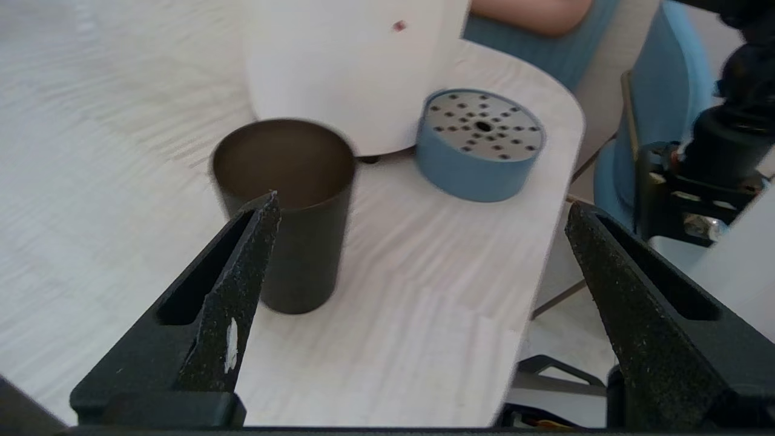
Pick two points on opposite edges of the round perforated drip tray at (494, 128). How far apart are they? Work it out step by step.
Actual span ≈ 11.8 cm
Edges: (427, 113), (543, 139)
Apparent span = √((543 − 427)² + (139 − 113)²) = 119 px
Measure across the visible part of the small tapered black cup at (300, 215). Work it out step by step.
Actual span ≈ 12.9 cm
Edges: (267, 120), (329, 296)
Apparent span = √((329 − 267)² + (296 − 120)²) = 187 px
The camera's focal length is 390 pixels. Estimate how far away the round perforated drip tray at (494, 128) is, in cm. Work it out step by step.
Distance from the camera = focal length × actual span ÷ apparent span = 390 × 11.8 ÷ 119 = 38.7 cm
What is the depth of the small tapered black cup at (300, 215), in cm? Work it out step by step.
Distance from the camera = focal length × actual span ÷ apparent span = 390 × 12.9 ÷ 187 = 26.9 cm
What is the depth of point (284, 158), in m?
0.255
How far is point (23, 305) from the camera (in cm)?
26.7
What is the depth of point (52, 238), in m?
0.307
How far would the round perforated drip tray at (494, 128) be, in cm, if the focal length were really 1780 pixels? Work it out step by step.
Distance from the camera = focal length × actual span ÷ apparent span = 1780 × 11.8 ÷ 119 = 176.5 cm
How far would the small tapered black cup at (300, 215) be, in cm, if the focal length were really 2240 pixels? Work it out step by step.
Distance from the camera = focal length × actual span ÷ apparent span = 2240 × 12.9 ÷ 187 = 154.5 cm
